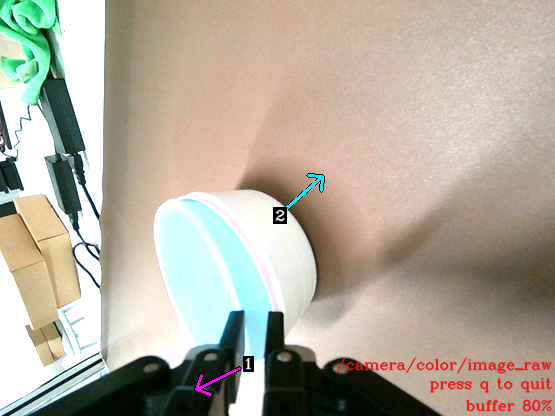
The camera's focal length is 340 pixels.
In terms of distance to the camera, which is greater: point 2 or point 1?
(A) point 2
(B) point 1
(A)
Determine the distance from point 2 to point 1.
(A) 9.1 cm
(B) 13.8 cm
(B)
